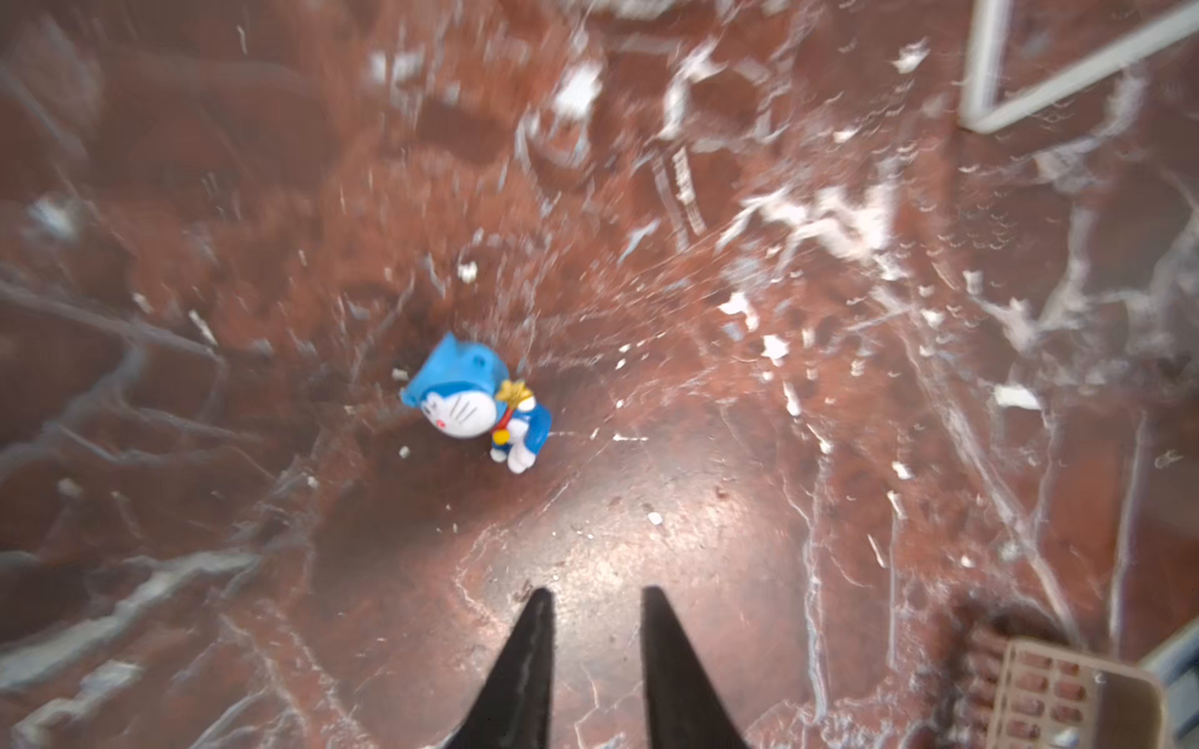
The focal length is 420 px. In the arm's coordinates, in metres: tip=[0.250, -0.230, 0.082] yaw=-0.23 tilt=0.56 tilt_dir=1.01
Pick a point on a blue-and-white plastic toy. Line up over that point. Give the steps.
Blue-and-white plastic toy: at (476, 403)
Where the gripper would land: (557, 527)
Gap right in the image ≈ -0.028 m
Gap up in the image ≈ 0.045 m
Image right, in the arm's axes = (cos(yaw), sin(yaw)) = (cos(-0.23), sin(-0.23)) = (0.974, -0.228)
Image up, in the arm's axes = (-sin(yaw), cos(yaw)) = (0.228, 0.974)
Move = gap right * image right + gap up * image up = -0.028 * (0.974, -0.228) + 0.045 * (0.228, 0.974) = (-0.017, 0.050) m
Target = tip + move = (0.250, -0.230) + (-0.017, 0.050) = (0.233, -0.180) m
Length of the move = sqrt((-0.017)^2 + 0.050^2) = 0.053 m
Lined up before the move (within 0.02 m)? 0.053 >= 0.02, so no
